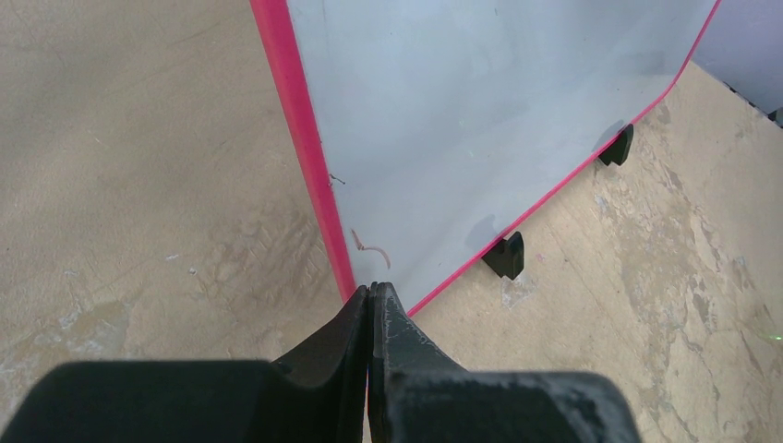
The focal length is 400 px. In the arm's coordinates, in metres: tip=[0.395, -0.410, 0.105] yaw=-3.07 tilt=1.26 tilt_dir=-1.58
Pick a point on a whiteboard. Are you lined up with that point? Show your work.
Whiteboard: pixel (458, 101)
Going straight down, the gripper lands at: (343, 325)
Gap right in the image ≈ 0.016 m
Gap up in the image ≈ 0.053 m
Image right, in the arm's axes = (cos(yaw), sin(yaw)) = (cos(-3.07), sin(-3.07)) = (-0.997, -0.072)
Image up, in the arm's axes = (-sin(yaw), cos(yaw)) = (0.072, -0.997)
Move = gap right × image right + gap up × image up = 0.016 × (-0.997, -0.072) + 0.053 × (0.072, -0.997) = (-0.012, -0.054) m
New position = tip + move = (0.395, -0.410) + (-0.012, -0.054) = (0.383, -0.464) m
Distance to move = √((-0.012)² + (-0.054)²) = 0.055 m
Lined up (within 0.02 m)? 0.055 ≥ 0.02, so no
